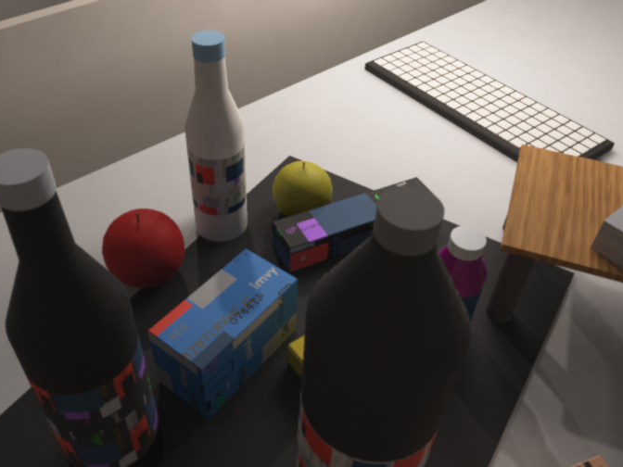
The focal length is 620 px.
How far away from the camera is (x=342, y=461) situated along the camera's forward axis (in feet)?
1.20

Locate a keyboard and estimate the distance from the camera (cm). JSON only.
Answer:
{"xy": [483, 104], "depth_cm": 90.6}

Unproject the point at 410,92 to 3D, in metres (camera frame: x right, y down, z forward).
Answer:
(0.147, -0.212, 0.937)

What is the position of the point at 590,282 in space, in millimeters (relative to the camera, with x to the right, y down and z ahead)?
(301, 53, 685)

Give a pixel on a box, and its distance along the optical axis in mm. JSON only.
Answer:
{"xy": [224, 332], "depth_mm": 514}

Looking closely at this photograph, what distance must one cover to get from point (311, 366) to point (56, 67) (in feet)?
2.07

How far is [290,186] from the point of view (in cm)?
68.9

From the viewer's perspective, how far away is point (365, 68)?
99.4cm

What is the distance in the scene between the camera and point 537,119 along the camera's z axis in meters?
0.89

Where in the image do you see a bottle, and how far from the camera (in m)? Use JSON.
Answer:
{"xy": [215, 145], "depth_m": 0.607}

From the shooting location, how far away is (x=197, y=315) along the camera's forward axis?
0.53 m

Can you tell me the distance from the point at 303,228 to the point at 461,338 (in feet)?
1.20

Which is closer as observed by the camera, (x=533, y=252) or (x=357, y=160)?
(x=533, y=252)

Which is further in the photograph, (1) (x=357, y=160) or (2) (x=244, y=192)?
(1) (x=357, y=160)

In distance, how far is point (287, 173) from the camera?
2.286 feet

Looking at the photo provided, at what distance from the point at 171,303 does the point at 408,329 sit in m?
0.39

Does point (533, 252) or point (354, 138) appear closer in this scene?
point (533, 252)

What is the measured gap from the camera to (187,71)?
3.094ft

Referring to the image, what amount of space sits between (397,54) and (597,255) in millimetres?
554

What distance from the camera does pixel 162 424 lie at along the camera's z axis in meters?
0.53
